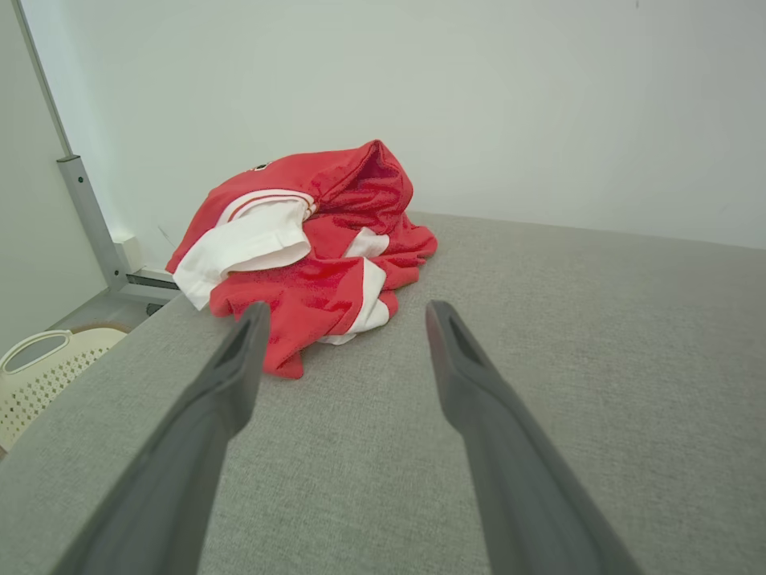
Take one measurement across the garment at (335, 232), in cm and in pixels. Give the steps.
Physical size: about 20.9 cm
Opposite edges: (211, 311), (411, 185)
Size in the image = sqrt((411 - 211)^2 + (311 - 185)^2) = 236 px
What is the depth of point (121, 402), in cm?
27.1
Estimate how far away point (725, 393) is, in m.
0.225
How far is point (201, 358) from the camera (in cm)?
29.5
